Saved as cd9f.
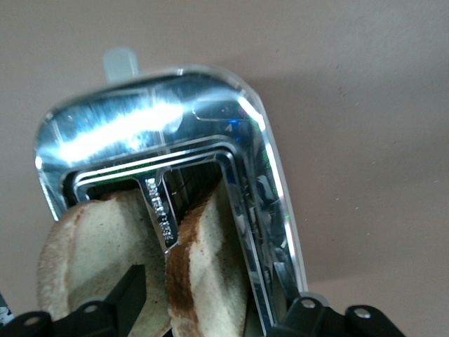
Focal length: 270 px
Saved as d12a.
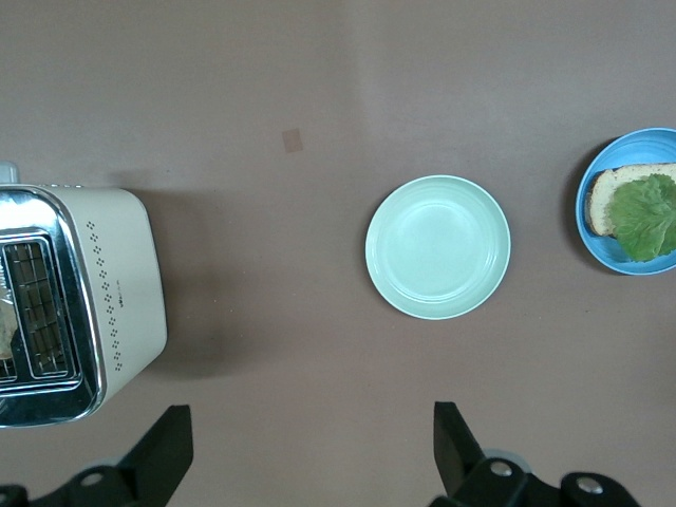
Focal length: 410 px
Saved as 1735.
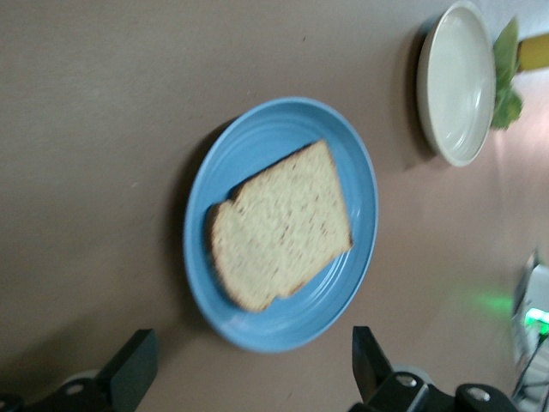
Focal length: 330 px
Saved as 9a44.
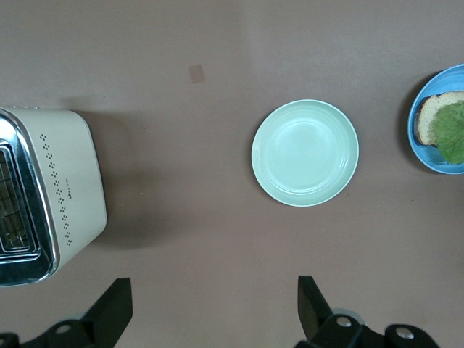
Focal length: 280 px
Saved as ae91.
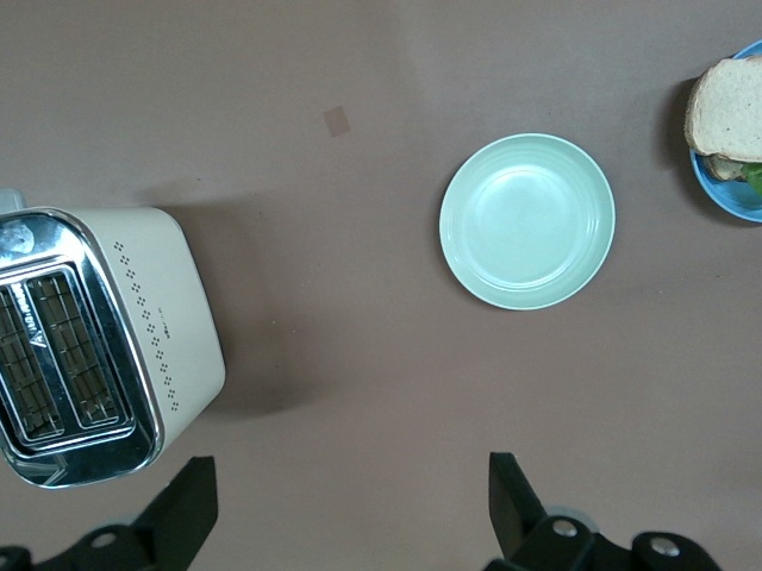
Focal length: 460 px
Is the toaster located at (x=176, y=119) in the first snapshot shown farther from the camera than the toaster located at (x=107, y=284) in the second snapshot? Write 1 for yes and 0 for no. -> 0
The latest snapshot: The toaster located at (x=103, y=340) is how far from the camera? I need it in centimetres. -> 39.5 cm
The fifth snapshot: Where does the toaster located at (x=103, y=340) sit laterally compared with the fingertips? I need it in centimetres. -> left by 23.3 cm
